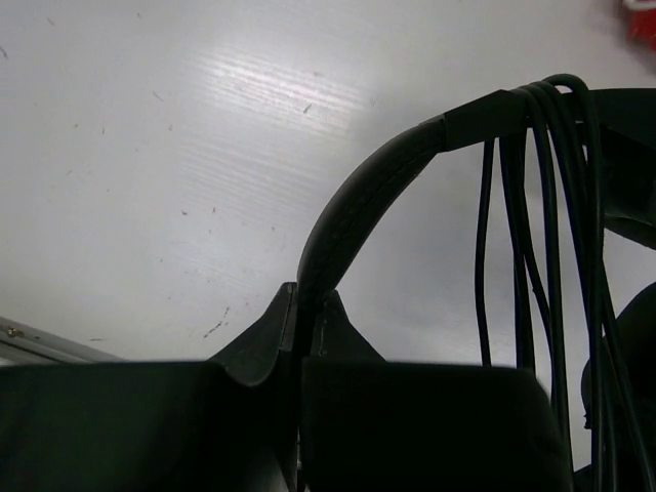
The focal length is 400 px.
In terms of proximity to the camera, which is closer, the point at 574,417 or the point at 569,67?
the point at 569,67

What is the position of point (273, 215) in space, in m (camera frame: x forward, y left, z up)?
(0.330, 0.045, 0.028)

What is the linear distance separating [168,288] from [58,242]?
0.106 m

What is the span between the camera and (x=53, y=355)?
0.398 meters

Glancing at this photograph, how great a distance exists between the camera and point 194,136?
0.317 metres

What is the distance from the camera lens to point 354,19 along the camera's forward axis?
28.2cm

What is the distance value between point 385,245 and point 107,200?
238mm

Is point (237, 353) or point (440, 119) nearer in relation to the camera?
point (237, 353)

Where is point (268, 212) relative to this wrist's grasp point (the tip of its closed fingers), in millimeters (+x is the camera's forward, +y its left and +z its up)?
(180, 43, 47)

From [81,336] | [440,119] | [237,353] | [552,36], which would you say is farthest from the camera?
[81,336]

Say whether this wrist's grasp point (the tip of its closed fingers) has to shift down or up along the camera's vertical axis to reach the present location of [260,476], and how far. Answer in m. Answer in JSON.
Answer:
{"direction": "down", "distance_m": 0.021}

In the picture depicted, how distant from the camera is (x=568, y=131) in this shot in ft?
0.361

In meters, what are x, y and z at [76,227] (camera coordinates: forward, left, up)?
(0.349, 0.220, 0.020)

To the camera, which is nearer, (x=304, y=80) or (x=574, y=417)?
(x=304, y=80)

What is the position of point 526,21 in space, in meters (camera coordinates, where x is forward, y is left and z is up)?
(0.273, -0.136, 0.157)

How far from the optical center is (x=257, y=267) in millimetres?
344

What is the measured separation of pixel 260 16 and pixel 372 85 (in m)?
0.094

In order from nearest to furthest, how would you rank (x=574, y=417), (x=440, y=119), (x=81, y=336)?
(x=440, y=119) → (x=574, y=417) → (x=81, y=336)

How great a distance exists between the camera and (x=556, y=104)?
0.361 ft

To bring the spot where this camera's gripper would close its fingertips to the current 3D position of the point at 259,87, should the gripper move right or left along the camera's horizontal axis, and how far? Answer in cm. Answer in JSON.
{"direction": "left", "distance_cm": 4.5}

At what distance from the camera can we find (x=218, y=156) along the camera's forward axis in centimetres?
31.9

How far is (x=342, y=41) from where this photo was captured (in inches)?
11.30

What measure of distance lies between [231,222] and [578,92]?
0.269 meters

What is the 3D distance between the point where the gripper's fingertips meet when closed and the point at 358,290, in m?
0.196

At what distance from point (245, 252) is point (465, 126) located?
258mm

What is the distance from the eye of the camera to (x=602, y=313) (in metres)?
0.127

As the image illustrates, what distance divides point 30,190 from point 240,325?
21.5 cm
